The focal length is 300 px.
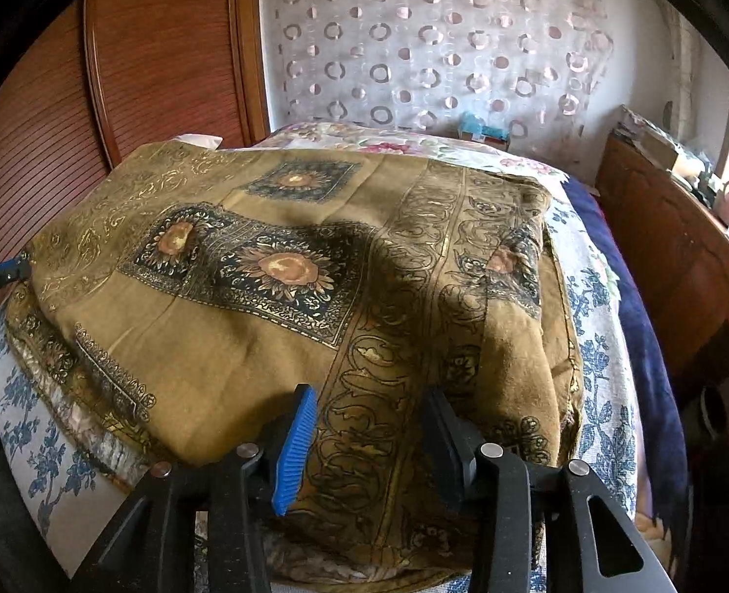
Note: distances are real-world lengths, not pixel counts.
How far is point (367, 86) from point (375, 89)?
0.062 m

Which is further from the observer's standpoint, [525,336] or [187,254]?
[187,254]

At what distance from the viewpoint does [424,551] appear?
8.1cm

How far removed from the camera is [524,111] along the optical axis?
1.454 metres

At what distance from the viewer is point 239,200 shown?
0.246 metres

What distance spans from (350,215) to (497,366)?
14.9 cm

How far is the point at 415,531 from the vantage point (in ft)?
0.285

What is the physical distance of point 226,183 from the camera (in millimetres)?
285

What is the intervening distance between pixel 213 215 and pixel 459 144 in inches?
47.58

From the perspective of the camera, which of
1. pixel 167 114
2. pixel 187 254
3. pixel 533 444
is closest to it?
pixel 533 444

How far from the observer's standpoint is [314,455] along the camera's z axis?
0.352 ft

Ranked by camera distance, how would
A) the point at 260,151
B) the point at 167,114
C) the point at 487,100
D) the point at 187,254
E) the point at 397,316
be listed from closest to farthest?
the point at 397,316 < the point at 187,254 < the point at 260,151 < the point at 167,114 < the point at 487,100

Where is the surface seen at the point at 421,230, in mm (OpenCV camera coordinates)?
(37, -44, 195)

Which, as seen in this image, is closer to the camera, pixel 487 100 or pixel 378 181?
pixel 378 181

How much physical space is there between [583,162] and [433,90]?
1.101 m

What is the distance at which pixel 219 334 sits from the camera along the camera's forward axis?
0.142m

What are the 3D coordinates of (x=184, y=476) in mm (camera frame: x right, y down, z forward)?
(-50, 48, 61)

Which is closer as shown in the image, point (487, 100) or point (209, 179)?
point (209, 179)

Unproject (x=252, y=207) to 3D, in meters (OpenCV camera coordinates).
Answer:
(-0.094, -0.076, 0.237)

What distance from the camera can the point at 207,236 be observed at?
0.193 m

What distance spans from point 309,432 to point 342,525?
0.039 meters

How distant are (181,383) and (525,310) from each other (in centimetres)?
17.2

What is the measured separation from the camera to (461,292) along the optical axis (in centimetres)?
14.7
